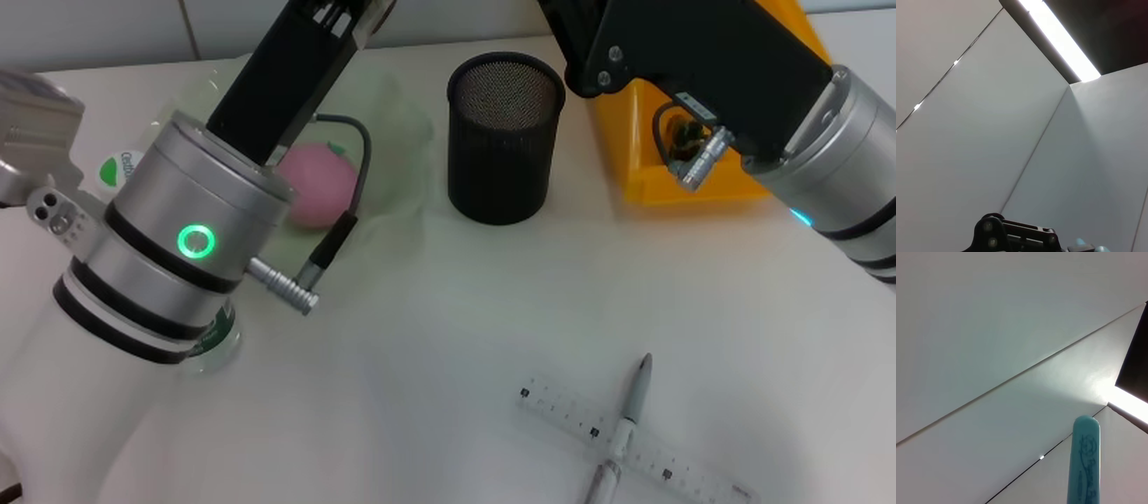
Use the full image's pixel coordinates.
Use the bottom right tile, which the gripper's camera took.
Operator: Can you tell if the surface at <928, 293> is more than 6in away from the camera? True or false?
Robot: true
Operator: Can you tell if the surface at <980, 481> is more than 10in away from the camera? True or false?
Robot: true
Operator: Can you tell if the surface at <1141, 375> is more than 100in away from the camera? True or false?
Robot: true
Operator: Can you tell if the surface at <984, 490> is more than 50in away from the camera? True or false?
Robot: false
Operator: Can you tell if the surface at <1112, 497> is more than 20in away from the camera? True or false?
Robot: true
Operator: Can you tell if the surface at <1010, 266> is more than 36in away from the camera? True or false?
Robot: false
